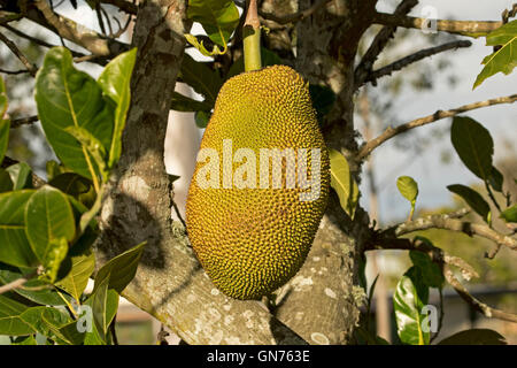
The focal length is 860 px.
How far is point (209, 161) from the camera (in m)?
1.35
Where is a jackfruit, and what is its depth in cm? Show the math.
Pixel: (253, 183)
Endpoints: (241, 298), (274, 66)
Span in pixels = √((274 - 241)² + (298 - 66)²) = 234 px
Actual span ≈ 37.0 cm
Depth = focal length × actual span / span in pixels = 860 × 37.0 / 234 = 136.0 cm
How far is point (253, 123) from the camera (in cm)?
136.9
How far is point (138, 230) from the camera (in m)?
1.41
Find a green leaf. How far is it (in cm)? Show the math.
Pixel: (71, 109)
Endpoints: (53, 47), (91, 177)
Span in pixels = √((91 - 53)² + (177 - 47)²) = 135 px
Actual span ≈ 16.9 cm
Depth = focal length × actual span / span in pixels = 860 × 16.9 / 135 = 107.7 cm
